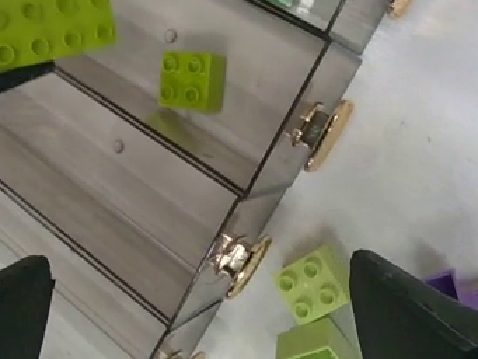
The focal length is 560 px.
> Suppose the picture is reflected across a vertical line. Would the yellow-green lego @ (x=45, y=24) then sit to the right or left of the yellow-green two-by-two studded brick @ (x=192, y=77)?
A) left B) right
B
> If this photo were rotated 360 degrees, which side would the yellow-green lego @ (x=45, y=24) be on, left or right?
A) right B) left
B
